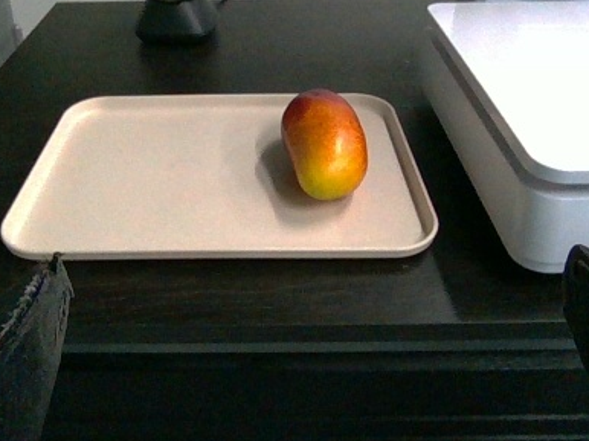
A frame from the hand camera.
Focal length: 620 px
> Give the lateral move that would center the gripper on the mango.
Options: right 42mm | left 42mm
right 42mm
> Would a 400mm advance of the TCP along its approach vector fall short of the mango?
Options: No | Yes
No
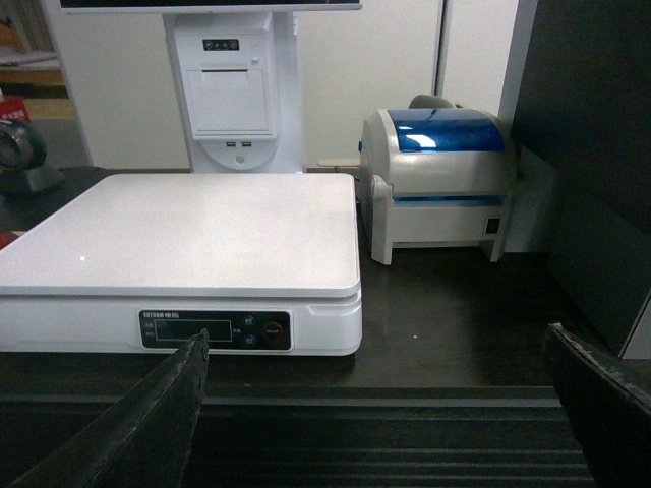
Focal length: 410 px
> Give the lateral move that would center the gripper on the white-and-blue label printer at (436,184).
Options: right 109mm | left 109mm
right 109mm
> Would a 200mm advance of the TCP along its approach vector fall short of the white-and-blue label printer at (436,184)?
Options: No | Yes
Yes
